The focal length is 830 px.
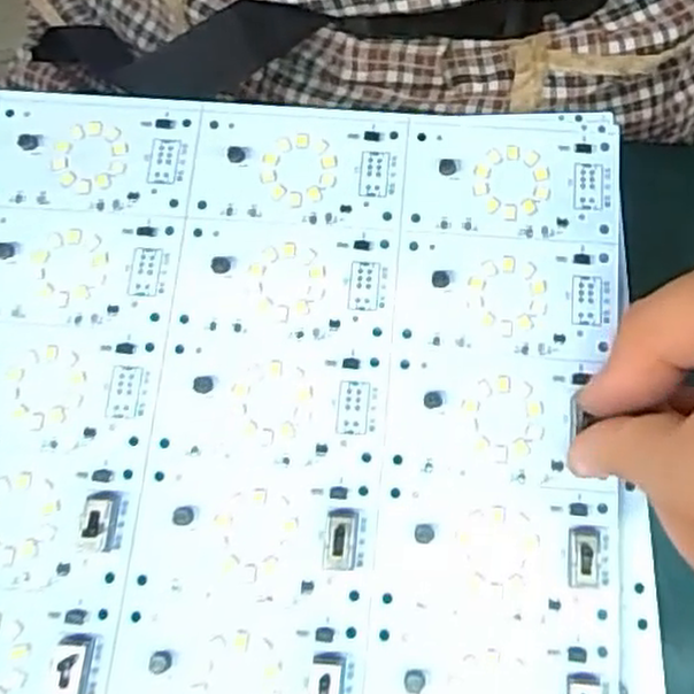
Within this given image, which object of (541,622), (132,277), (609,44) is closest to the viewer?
(541,622)

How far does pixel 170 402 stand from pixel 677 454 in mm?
127

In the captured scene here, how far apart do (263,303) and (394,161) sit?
0.054 metres

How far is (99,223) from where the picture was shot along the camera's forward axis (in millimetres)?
237

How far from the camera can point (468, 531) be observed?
0.217 meters

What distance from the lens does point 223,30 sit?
0.889 feet

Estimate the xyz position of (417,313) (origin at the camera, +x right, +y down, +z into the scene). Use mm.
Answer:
(19, -10, 225)

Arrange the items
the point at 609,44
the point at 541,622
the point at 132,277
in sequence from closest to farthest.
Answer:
the point at 541,622 → the point at 132,277 → the point at 609,44

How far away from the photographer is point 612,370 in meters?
0.197

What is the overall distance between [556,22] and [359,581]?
0.676 feet

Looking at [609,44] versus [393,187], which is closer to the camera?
[393,187]

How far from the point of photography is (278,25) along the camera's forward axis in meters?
0.286

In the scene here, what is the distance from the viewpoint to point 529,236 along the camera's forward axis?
8.81 inches

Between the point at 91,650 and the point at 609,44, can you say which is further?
the point at 609,44

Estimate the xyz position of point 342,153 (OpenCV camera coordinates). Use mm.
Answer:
(-1, -55, 231)

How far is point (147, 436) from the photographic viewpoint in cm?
22.7

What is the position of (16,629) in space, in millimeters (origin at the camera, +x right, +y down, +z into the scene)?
(-77, 65, 223)

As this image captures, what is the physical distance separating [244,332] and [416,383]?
48mm

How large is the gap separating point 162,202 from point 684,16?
202 millimetres

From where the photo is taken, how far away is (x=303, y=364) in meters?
0.227

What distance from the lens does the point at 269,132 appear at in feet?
0.769

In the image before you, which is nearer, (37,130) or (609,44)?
(37,130)

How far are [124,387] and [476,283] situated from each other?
97 mm
